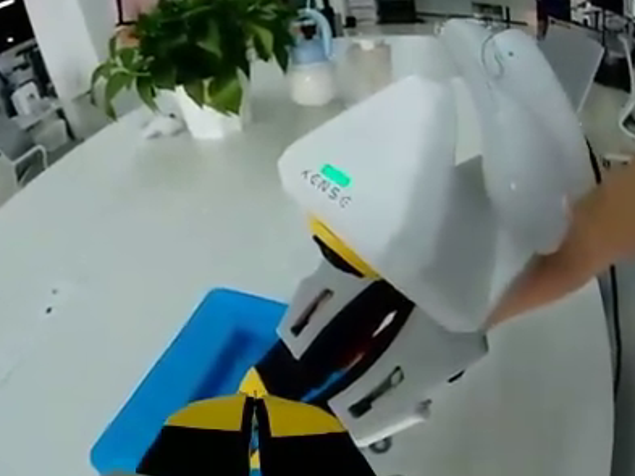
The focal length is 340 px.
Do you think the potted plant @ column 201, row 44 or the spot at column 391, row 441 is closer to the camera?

the spot at column 391, row 441

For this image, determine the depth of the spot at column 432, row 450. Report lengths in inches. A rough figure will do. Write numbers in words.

eight inches

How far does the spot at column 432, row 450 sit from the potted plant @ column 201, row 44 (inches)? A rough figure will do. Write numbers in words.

twenty-two inches

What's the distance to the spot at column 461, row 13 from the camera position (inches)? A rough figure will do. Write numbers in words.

one hundred seventy inches

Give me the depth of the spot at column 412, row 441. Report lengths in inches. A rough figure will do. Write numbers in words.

eight inches

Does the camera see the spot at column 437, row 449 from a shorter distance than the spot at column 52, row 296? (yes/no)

yes

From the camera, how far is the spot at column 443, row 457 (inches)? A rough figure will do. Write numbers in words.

eight inches

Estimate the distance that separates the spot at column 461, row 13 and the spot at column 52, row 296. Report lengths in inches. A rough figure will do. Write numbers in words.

two hundred forty inches

